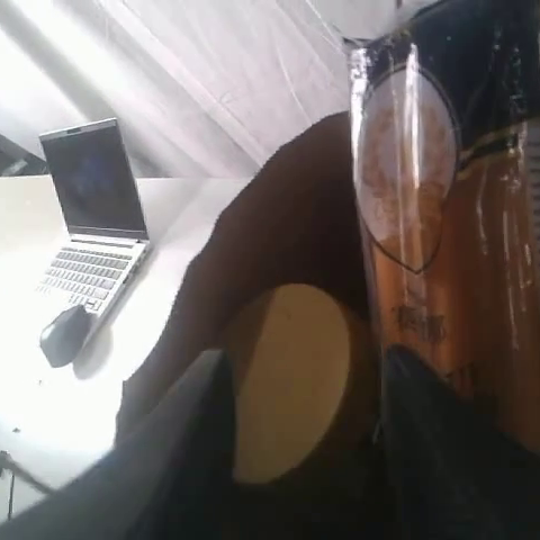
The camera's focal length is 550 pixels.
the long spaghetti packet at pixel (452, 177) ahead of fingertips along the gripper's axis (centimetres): 8
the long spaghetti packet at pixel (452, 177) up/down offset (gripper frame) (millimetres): up: 29
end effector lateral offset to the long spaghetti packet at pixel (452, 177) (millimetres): right: 54
